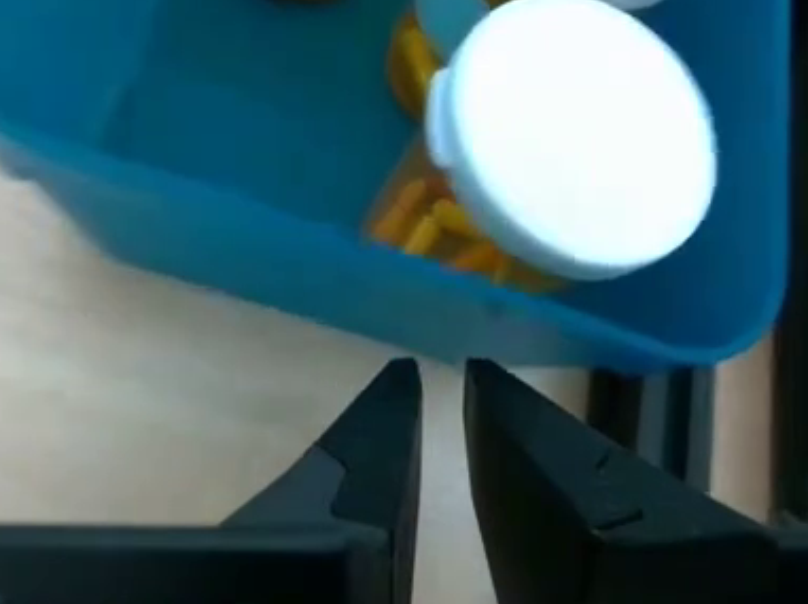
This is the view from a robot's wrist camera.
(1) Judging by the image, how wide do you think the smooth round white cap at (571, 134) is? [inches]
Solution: about 1.7 in
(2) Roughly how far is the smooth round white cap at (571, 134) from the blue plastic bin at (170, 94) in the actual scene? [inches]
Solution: about 3.7 in
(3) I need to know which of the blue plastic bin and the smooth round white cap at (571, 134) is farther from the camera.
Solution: the blue plastic bin
